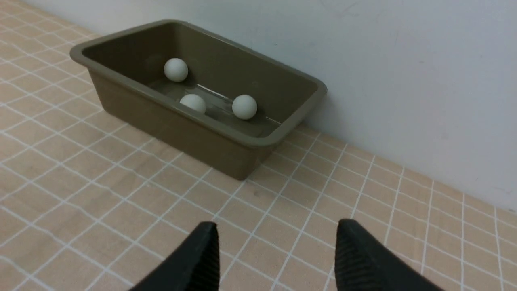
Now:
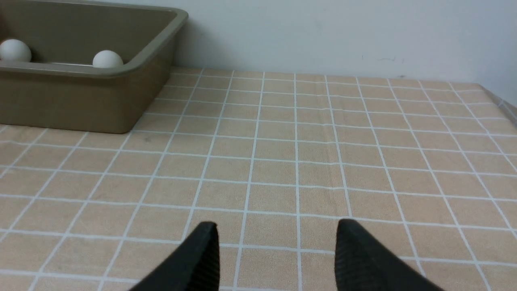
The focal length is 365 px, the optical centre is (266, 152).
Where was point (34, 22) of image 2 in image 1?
[200, 50]
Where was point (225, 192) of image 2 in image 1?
[306, 276]
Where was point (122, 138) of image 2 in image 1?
[237, 183]
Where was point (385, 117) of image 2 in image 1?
[479, 253]
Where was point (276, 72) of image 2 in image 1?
[385, 160]
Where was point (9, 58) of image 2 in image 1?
[171, 76]
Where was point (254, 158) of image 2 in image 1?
hidden
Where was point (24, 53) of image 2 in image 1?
[183, 73]
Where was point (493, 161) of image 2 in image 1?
out of view
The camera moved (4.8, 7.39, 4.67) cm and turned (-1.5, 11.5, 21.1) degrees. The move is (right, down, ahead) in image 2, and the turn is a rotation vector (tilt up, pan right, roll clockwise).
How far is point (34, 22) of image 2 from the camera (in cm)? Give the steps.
Match in image 1: (200, 50)
Lens distortion: small
Corrected for the turn = (200, 50) rotated by (1.5, -11.5, -21.1) degrees = (84, 79)
Parallax in y = 79 - 22 = 57 px
Pixels from centre = 79 - 152 = -73 px
Depth = (focal length * move down - pixels from centre * move ahead) / parallax = (365 * 7.39 - (-73) * 4.67) / 57 = (2697.35 - (-340.91)) / 57 = 3038.26 / 57 = 53.3 cm
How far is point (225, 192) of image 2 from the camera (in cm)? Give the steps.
Match in image 1: (306, 276)
Lens distortion: small
Corrected for the turn = (306, 276) rotated by (1.5, -11.5, -21.1) degrees = (274, 255)
Parallax in y = 255 - 192 = 63 px
Pixels from centre = 255 - 152 = 103 px
Depth = (focal length * move down - pixels from centre * move ahead) / parallax = (365 * 7.39 - 103 * 4.67) / 63 = (2697.35 - 481.01) / 63 = 2216.34 / 63 = 35.2 cm
